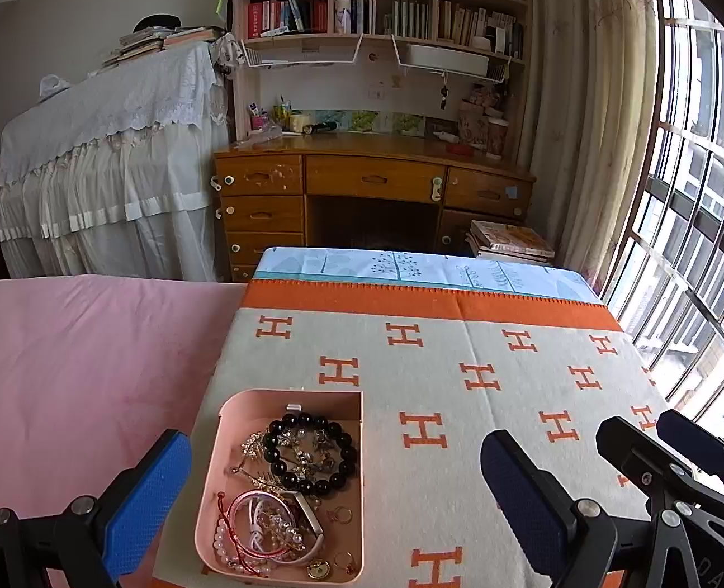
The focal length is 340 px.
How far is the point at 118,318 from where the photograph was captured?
2.062ft

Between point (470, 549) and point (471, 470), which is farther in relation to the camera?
point (471, 470)

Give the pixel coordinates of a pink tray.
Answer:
(354,516)

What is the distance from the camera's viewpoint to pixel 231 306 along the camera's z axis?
679 millimetres

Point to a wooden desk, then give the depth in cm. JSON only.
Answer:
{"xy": [373, 181], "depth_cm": 117.2}

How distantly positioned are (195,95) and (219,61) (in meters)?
0.180

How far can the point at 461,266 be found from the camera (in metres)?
0.623

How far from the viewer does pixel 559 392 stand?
381mm

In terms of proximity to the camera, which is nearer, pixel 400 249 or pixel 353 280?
pixel 353 280

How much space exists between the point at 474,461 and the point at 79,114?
6.157ft

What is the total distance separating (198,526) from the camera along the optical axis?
0.192 metres

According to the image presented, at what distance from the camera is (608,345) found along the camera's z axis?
0.465 meters

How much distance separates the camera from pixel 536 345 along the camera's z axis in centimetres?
45.3

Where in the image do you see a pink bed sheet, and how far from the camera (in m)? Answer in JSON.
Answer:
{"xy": [44, 382], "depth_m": 0.459}

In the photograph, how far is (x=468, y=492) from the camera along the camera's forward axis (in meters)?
0.274

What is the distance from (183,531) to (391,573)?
186 millimetres

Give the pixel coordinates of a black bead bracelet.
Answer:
(310, 453)

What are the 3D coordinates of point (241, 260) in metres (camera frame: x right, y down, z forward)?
(-0.497, -0.147, 1.374)

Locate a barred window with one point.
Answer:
(715, 237)

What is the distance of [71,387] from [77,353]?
0.095 meters

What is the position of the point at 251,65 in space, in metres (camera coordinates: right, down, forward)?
(-0.411, -0.937, 1.111)

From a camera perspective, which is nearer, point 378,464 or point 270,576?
point 270,576
